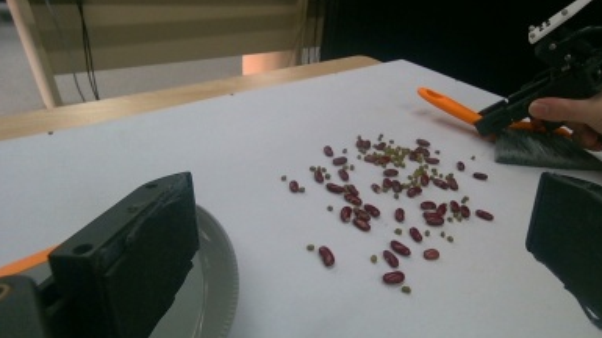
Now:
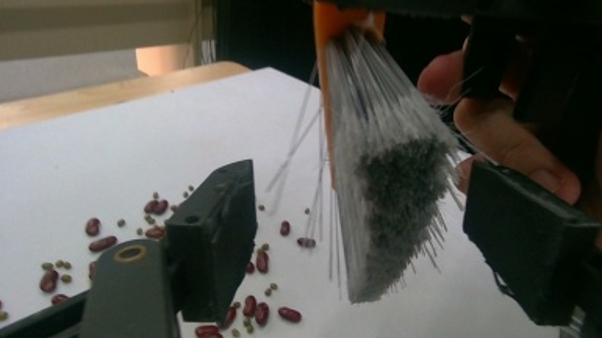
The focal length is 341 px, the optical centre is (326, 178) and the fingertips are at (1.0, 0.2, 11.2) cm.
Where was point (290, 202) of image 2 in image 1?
[458, 150]
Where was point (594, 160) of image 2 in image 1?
out of view
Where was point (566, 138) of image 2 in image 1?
out of view
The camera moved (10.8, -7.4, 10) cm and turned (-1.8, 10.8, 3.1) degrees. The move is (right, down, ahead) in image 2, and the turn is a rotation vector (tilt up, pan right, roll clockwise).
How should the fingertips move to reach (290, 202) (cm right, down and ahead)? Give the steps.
Same point in image 1: (458, 150)
Lens distortion: small
Corrected for the turn = (458, 150) rotated by (1.8, -10.8, -3.1) degrees = (387, 136)
Parallax in x = 387 - 290 = 97 px
Pixels from centre = 387 - 326 = 61 px
Depth = (focal length × move right - pixels from centre × move ahead) / parallax = (341 × 10.8 - 61 × 10) / 97 = (3682.8 - 610) / 97 = 3072.8 / 97 = 31.7 cm
Right of the camera = (x - centre x) × depth / focal length = (290 - 326) × 31.7 / 341 = -3.3 cm
Down from the camera = (y - centre y) × depth / focal length = (202 - 178) × 31.7 / 341 = 2.2 cm
Offset = (right, down, depth) - fingertips = (-3.3, 2.2, 31.7) - (1.0, 0.2, 11.2) = (-4.3, 2.0, 20.5) cm
Would the fingertips close on that exact spot? no
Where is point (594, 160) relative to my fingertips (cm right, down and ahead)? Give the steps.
Same point in image 1: out of view, so can't triangulate
Estimated depth ≈ 12.1 cm
Right of the camera = (x - centre x) × depth / focal length = (594 - 326) × 12.1 / 341 = 9.5 cm
Down from the camera = (y - centre y) × depth / focal length = (160 - 178) × 12.1 / 341 = -0.6 cm
Offset = (right, down, depth) - fingertips = (9.5, -0.6, 12.1) - (1.0, 0.2, 11.2) = (8.5, -0.8, 0.9) cm
Would the fingertips close on that exact spot? no
